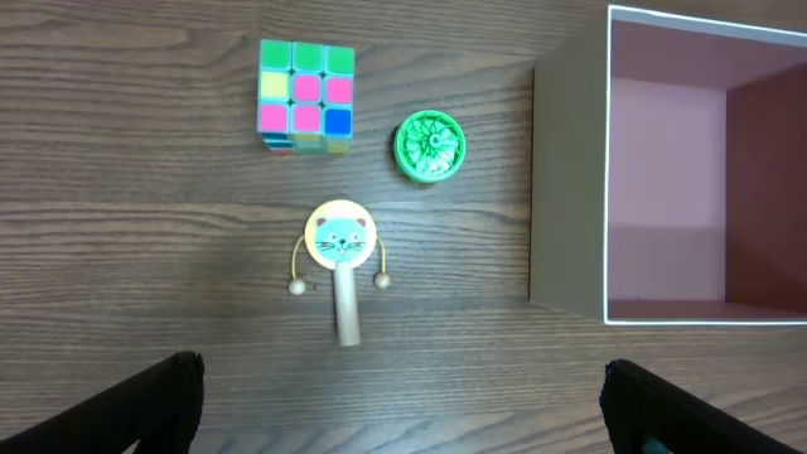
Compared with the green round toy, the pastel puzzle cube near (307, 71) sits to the left in the photo.
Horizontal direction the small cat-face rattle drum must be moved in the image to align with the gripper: right.
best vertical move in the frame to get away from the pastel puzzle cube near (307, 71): down
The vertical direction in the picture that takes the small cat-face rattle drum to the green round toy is up.
